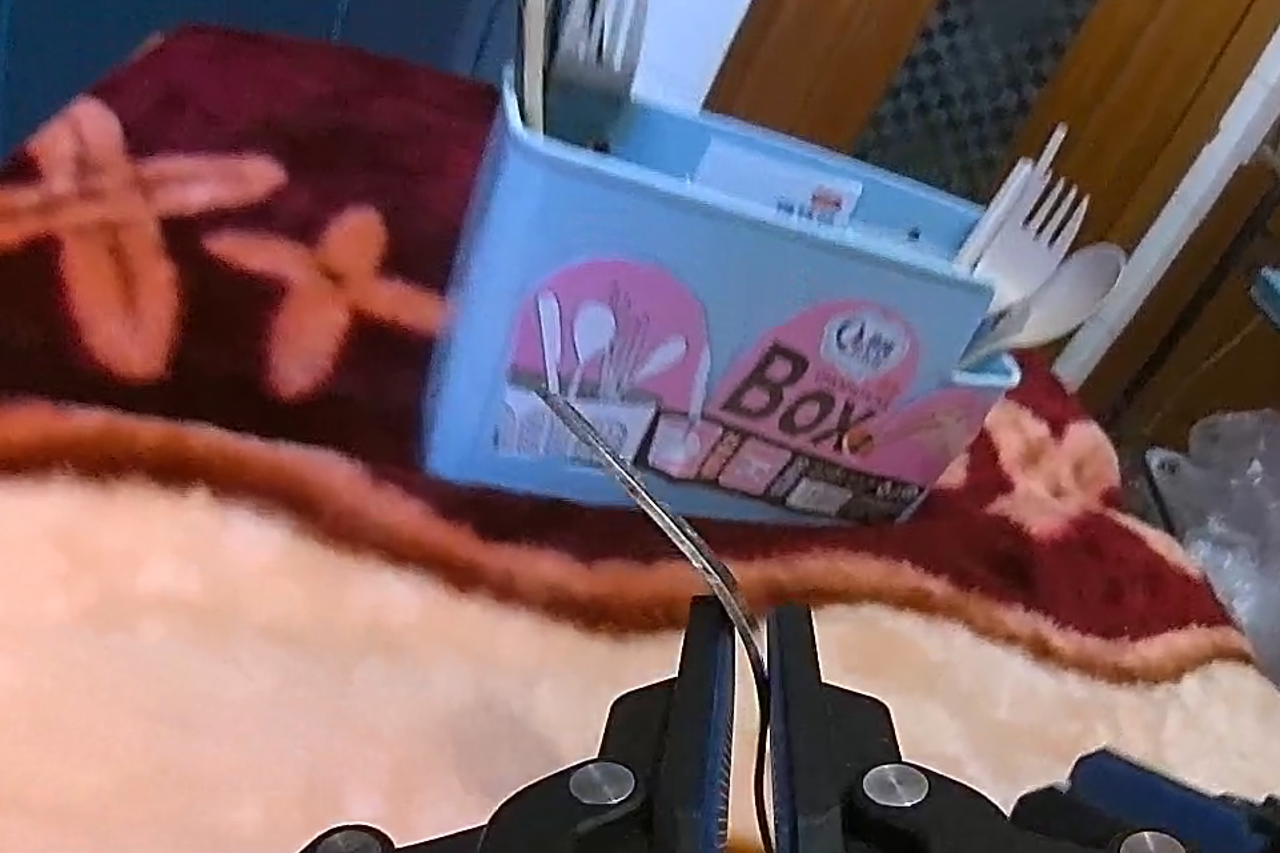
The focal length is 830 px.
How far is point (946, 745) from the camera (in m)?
0.23
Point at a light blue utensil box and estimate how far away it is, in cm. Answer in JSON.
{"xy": [771, 364], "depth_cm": 23.0}
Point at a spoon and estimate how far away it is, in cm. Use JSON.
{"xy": [1090, 273], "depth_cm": 28.9}
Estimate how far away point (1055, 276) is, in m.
0.29
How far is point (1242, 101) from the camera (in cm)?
125.8
